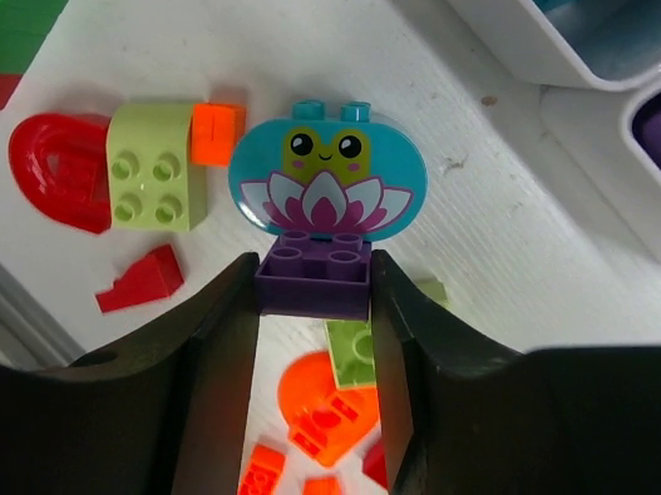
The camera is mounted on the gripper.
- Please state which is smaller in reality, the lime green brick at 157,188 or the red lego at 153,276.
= red lego
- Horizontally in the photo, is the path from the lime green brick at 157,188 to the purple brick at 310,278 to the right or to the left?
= right
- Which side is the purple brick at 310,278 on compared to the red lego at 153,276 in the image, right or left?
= right
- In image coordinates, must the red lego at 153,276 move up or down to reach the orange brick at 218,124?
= up
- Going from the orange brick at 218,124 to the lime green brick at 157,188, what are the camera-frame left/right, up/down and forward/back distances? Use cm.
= 2.4 left, 2.3 down, 0.4 forward
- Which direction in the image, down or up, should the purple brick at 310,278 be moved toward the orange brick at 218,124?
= up
